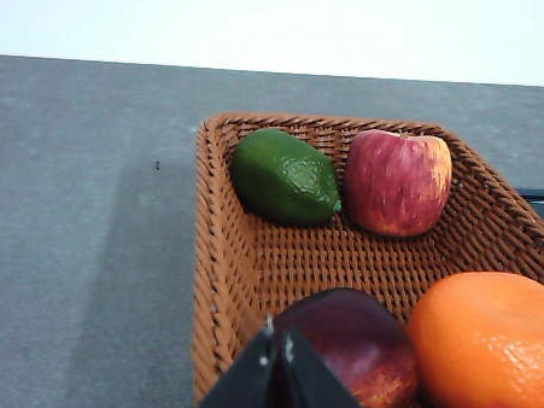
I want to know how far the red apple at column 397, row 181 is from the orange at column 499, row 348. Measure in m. Approximately 0.144m
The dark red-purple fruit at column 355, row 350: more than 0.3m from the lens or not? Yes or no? No
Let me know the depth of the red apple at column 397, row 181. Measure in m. Approximately 0.338m
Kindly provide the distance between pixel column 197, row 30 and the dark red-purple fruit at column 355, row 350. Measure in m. Approximately 0.567m
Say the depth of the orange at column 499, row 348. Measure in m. Approximately 0.212m
